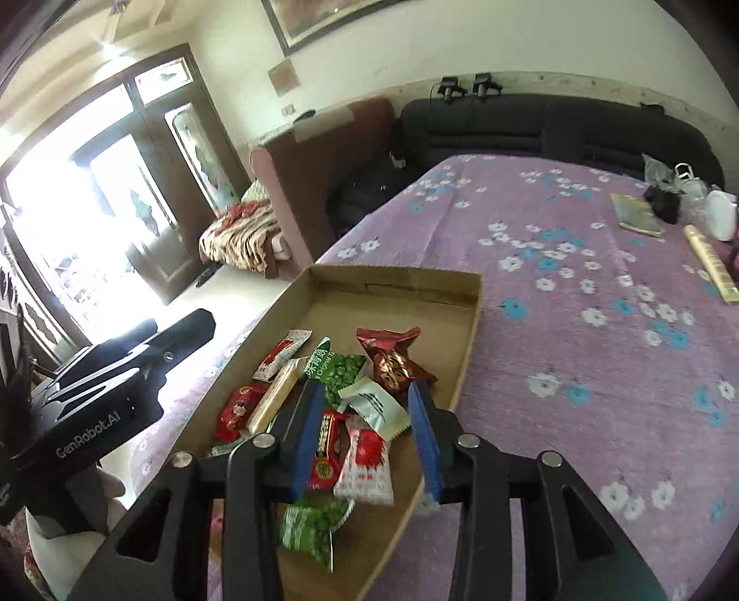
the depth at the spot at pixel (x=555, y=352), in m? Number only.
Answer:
0.195
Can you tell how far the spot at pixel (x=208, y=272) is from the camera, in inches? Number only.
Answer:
95.3
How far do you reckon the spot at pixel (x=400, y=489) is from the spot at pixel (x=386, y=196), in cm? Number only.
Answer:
124.1
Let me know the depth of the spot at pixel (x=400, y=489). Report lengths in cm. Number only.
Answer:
16.2
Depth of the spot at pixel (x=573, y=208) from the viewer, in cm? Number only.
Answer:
31.9
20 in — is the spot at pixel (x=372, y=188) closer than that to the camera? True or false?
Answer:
False
